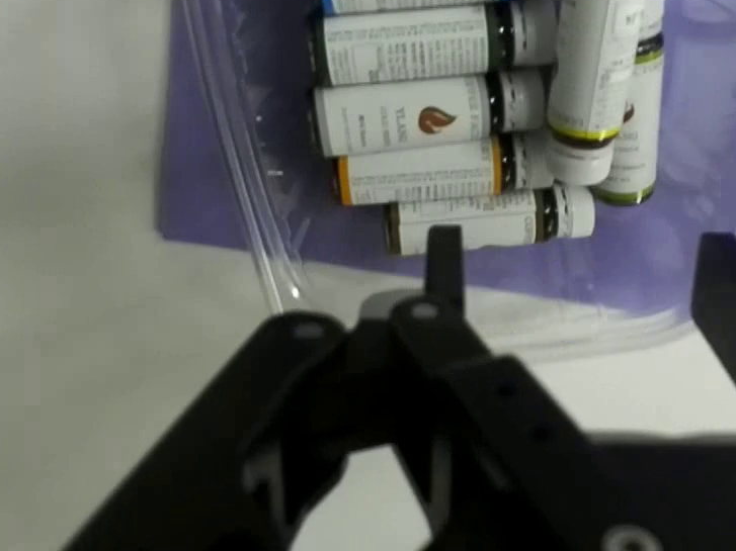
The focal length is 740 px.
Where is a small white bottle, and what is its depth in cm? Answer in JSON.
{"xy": [376, 117], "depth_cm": 23.9}
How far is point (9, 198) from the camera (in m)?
0.278
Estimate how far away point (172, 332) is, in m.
0.319
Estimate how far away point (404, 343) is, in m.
0.116
